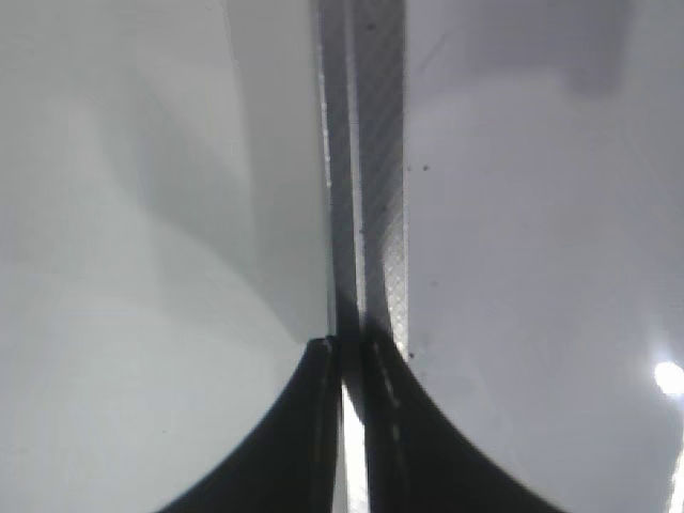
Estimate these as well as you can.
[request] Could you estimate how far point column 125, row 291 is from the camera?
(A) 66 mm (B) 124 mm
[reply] B
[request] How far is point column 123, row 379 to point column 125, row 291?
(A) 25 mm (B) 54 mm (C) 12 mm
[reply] A
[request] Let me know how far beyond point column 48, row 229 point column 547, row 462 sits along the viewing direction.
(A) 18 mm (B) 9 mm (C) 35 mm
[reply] C
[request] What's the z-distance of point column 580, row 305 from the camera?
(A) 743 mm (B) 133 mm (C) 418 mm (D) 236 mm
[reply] B
